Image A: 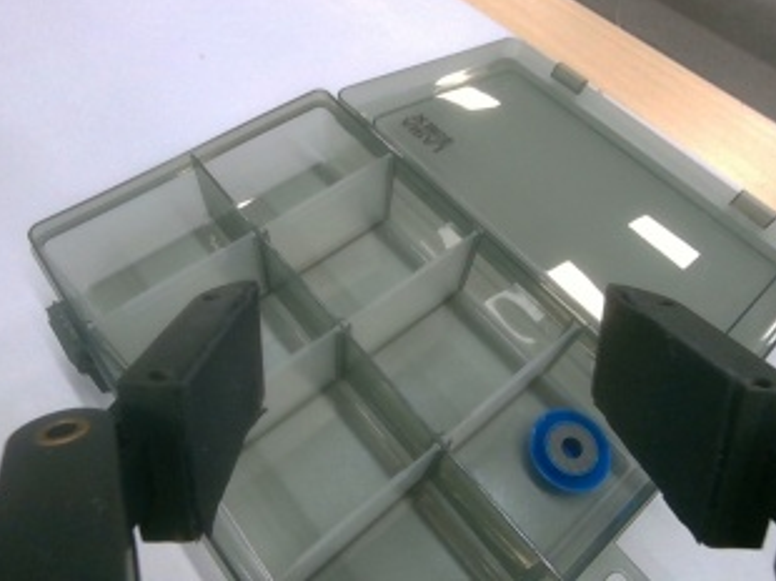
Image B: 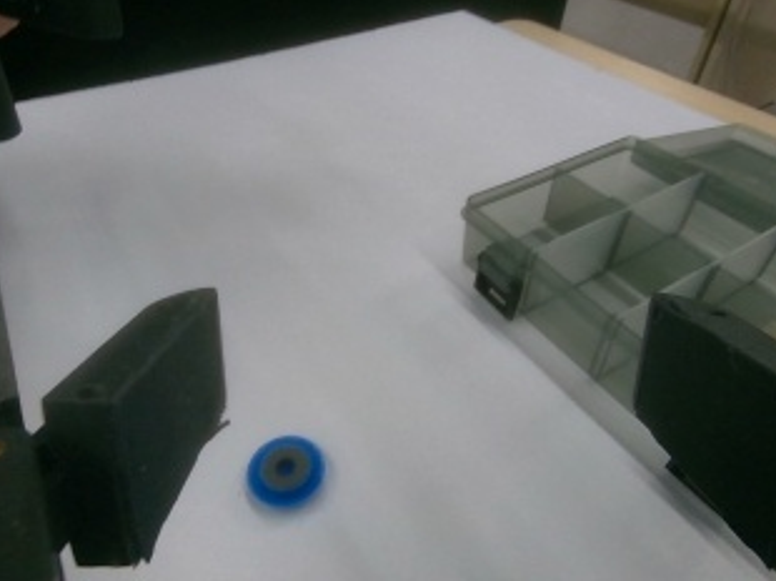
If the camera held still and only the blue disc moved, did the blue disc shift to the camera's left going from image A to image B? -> yes
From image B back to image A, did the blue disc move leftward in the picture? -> no
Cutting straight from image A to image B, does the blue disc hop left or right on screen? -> left
